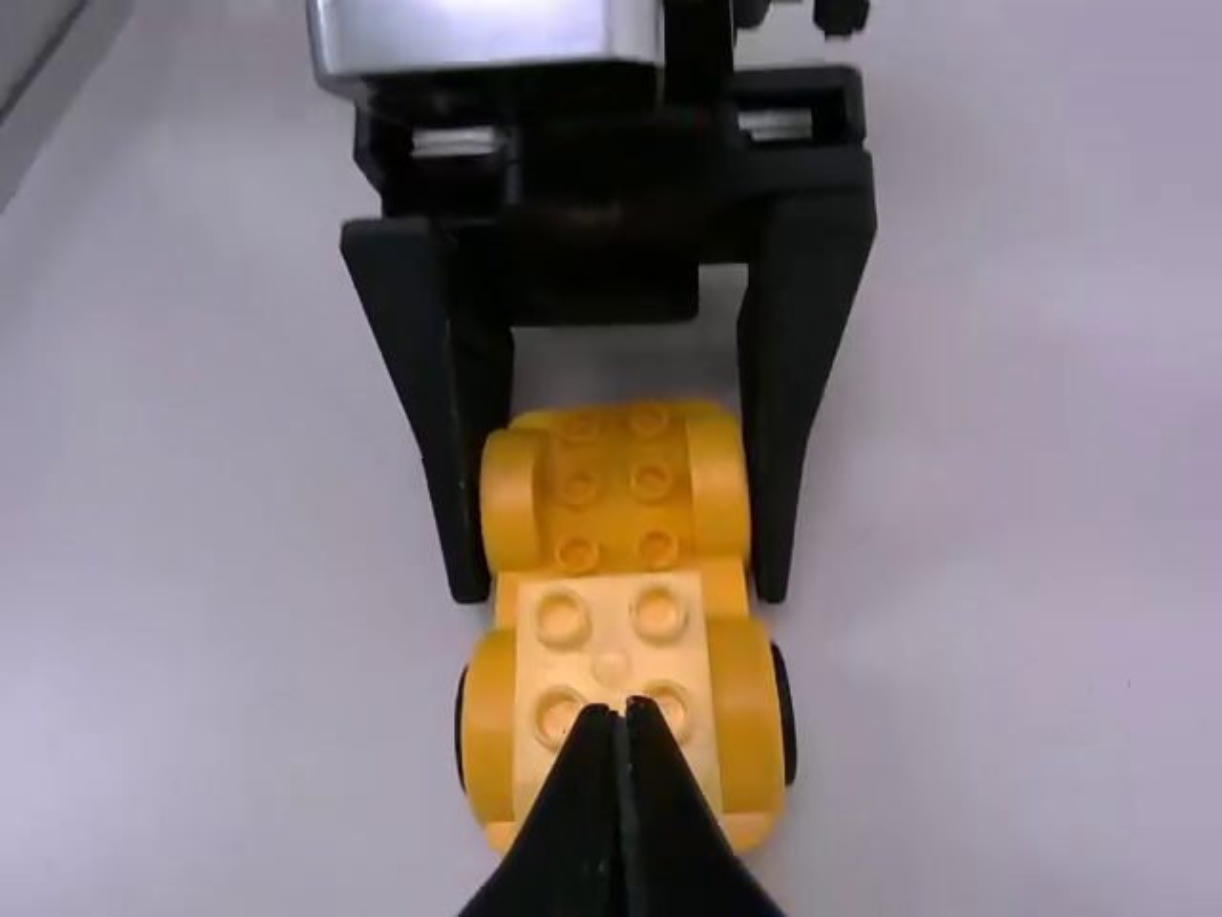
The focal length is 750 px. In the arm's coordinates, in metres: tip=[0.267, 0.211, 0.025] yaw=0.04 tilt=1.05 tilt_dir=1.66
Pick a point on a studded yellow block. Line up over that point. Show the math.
Studded yellow block: pixel (617, 516)
Going straight down, the gripper lands at: (646, 823)
Gap right in the picture: about -0.003 m
Gap up in the picture: about 0.052 m
Picture right, in the arm's axes = (cos(yaw), sin(yaw)) = (cos(0.04), sin(0.04)) = (0.999, 0.040)
Picture up, in the arm's axes = (-sin(yaw), cos(yaw)) = (-0.040, 0.999)
Move = gap right * picture right + gap up * picture up = -0.003 * (0.999, 0.040) + 0.052 * (-0.040, 0.999) = (-0.005, 0.052) m
New position = tip + move = (0.267, 0.211) + (-0.005, 0.052) = (0.262, 0.263) m
Length of the move = sqrt((-0.005)^2 + 0.052^2) = 0.052 m
Already lined up (within 0.02 m)? 0.052 >= 0.02, so no
